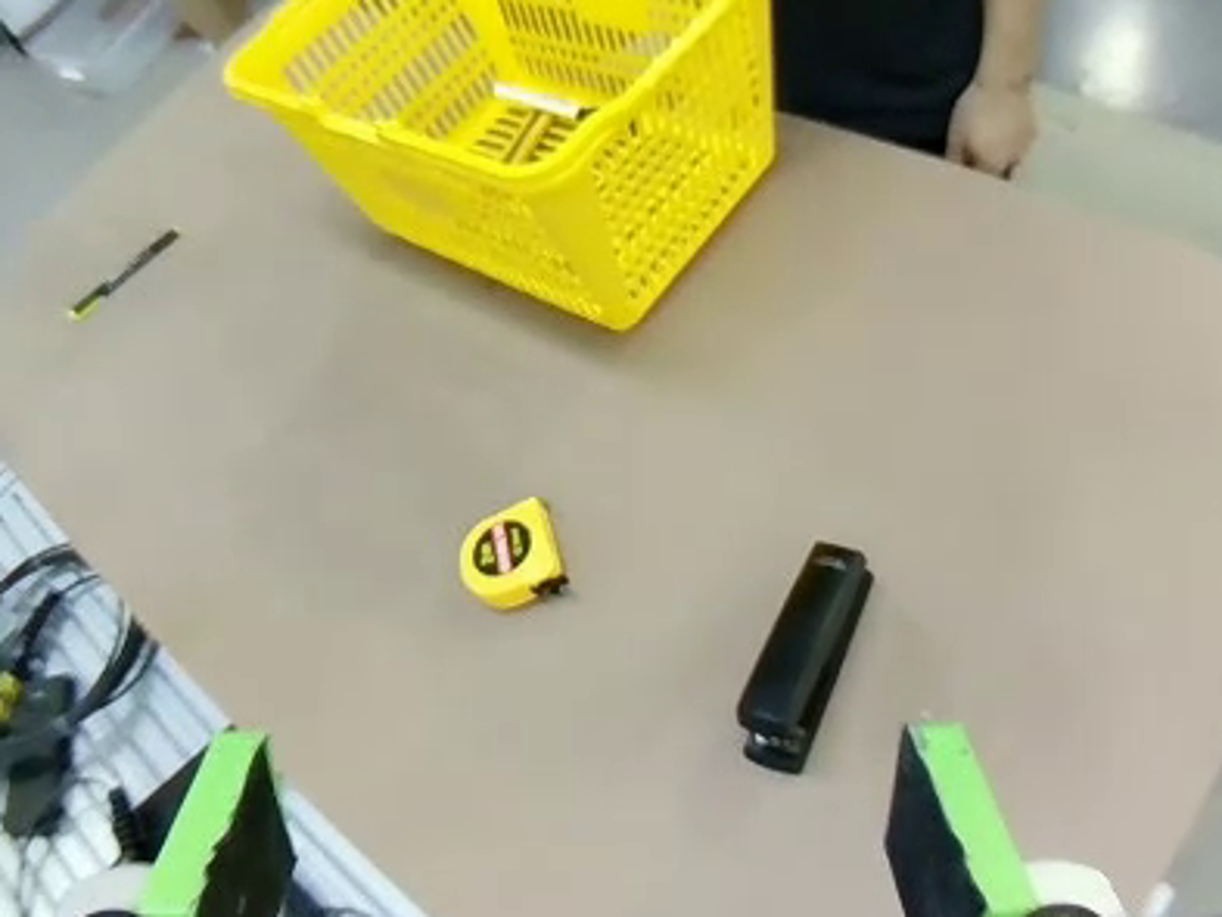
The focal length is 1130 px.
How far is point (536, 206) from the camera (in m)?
0.645
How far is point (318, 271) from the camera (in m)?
0.918
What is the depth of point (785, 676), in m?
0.549
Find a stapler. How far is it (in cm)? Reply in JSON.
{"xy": [806, 651], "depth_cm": 55.3}
